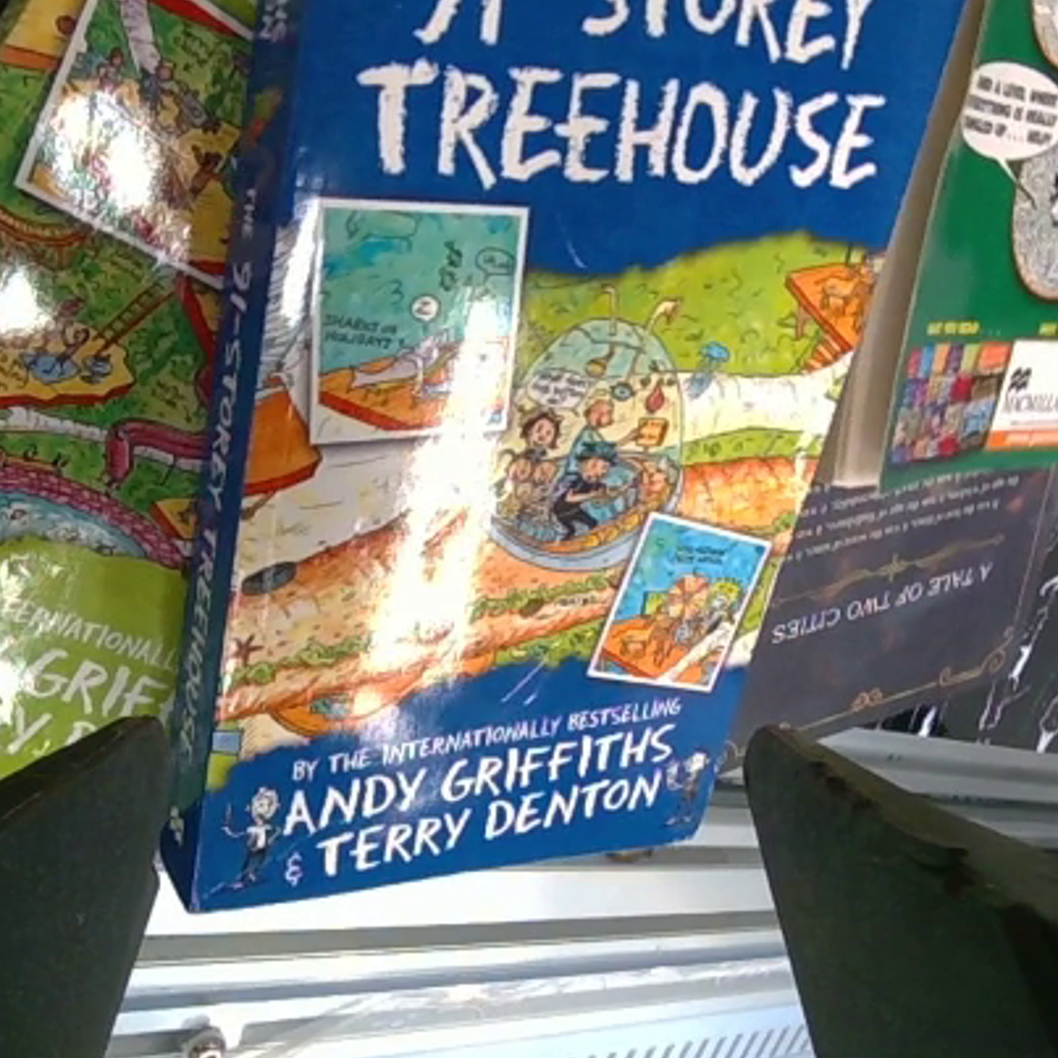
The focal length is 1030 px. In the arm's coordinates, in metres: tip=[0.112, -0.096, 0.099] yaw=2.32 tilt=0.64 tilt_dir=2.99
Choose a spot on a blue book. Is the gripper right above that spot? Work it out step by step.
Blue book: at (560, 234)
Going straight down, the gripper lands at: (327, 618)
Offset right in the image ≈ 0.047 m
Offset up in the image ≈ 0.063 m
Image right, in the arm's axes = (cos(yaw), sin(yaw)) = (cos(2.32), sin(2.32)) = (-0.681, 0.732)
Image up, in the arm's axes = (-sin(yaw), cos(yaw)) = (-0.732, -0.681)
Move = offset right * image right + offset up * image up = 0.047 * (-0.681, 0.732) + 0.063 * (-0.732, -0.681) = (-0.078, -0.008) m
New position = tip + move = (0.112, -0.096) + (-0.078, -0.008) = (0.034, -0.104) m
Length of the move = sqrt((-0.078)^2 + (-0.008)^2) = 0.078 m
Lined up (within 0.02 m)? 0.078 >= 0.02, so no
